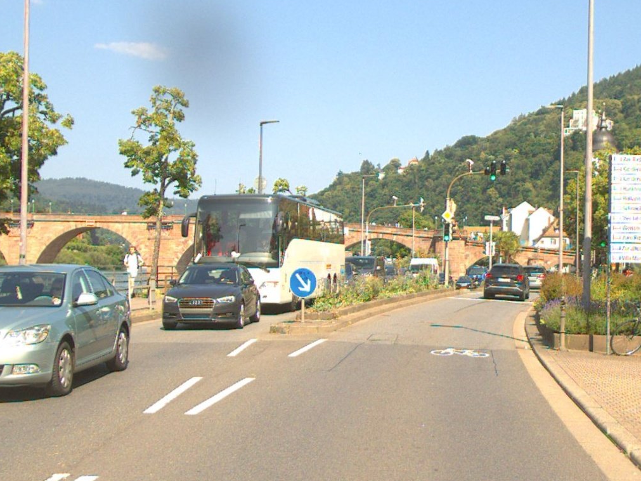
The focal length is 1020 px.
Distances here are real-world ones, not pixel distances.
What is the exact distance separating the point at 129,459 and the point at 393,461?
6.66 feet

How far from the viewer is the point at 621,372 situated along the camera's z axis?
45.4 ft

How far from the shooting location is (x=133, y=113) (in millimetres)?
36674

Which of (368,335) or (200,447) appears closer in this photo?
(200,447)

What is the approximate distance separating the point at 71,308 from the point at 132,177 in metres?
24.5

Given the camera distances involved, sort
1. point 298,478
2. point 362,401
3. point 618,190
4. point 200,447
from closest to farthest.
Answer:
1. point 298,478
2. point 200,447
3. point 362,401
4. point 618,190

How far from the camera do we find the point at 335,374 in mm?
13720

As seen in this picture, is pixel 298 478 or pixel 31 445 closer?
pixel 298 478

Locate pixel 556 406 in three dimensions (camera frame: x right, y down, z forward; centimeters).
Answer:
(256, 171, 1090)

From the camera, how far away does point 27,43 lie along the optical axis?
68.2 feet

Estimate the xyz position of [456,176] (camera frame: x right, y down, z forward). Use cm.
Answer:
(646, -290, 4849)

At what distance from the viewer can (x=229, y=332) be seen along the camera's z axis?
836 inches

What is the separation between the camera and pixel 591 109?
60.5ft

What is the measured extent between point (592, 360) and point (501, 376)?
8.17 ft

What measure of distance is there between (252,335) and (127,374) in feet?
20.3

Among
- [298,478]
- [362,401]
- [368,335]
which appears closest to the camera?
[298,478]

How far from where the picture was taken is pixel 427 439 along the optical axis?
8727 millimetres

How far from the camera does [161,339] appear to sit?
19741 millimetres

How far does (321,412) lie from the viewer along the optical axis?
10319 millimetres

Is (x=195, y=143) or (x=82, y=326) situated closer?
(x=82, y=326)

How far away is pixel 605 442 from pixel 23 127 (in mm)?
18945

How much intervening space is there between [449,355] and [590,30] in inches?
253

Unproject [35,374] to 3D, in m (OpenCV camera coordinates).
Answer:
(-3.09, 1.39, 11.33)
